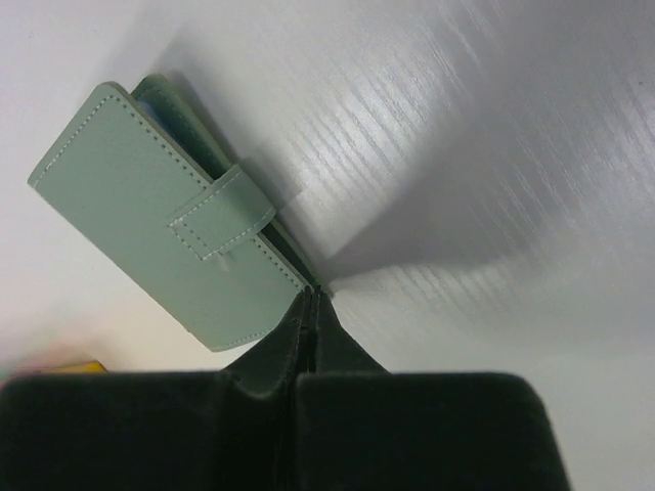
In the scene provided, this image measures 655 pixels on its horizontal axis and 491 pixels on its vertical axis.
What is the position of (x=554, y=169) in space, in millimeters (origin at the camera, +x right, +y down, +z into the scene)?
(60, -21, 106)

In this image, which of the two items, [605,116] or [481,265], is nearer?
[605,116]

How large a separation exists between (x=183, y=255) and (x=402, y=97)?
10.0cm

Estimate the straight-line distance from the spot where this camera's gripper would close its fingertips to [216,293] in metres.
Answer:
0.044

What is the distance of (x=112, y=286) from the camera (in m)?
0.230

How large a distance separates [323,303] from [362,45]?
0.076 m

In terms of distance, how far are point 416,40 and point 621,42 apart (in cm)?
4.5

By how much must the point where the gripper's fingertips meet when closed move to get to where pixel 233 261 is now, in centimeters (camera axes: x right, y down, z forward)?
(-3.0, -1.5, 0.2)

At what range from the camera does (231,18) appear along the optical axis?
119mm

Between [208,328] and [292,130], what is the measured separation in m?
0.100

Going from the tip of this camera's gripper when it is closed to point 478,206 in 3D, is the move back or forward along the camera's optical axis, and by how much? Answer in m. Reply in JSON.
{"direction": "back", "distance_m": 0.029}

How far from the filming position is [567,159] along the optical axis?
0.103m

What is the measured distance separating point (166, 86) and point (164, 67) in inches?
0.47

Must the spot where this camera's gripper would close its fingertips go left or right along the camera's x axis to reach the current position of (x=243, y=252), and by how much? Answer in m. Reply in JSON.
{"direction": "left", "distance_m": 0.026}

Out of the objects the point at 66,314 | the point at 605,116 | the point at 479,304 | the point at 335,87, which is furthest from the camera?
the point at 66,314

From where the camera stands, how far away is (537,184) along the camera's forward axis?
4.32 inches

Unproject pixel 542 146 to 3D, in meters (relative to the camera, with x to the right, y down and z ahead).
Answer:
(0.056, -0.026, 0.104)

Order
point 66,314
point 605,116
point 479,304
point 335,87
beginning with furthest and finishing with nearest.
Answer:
point 66,314
point 479,304
point 335,87
point 605,116

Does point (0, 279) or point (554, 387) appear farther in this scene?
point (0, 279)

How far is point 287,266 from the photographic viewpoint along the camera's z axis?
145 millimetres

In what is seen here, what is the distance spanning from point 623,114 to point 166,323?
8.81 inches

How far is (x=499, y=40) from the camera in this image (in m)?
0.096

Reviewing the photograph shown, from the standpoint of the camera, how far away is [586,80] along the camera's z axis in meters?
0.093

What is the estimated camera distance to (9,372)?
1.327ft

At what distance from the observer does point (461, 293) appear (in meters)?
0.139

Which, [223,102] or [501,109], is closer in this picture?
[501,109]

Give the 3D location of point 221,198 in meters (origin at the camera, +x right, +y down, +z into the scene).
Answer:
(-0.036, -0.016, 0.135)
